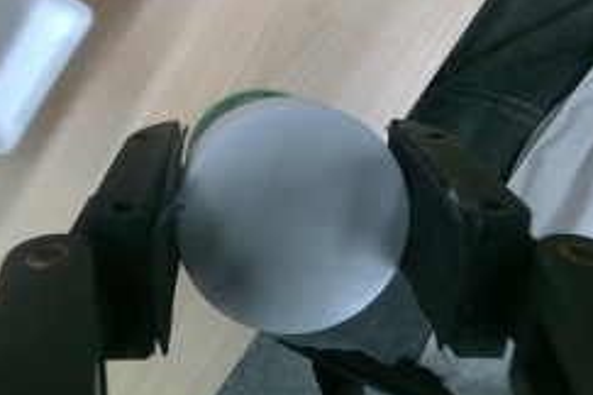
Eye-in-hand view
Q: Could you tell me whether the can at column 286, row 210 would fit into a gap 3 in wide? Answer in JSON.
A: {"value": true}
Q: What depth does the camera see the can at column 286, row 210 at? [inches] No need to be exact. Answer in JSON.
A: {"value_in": 4}
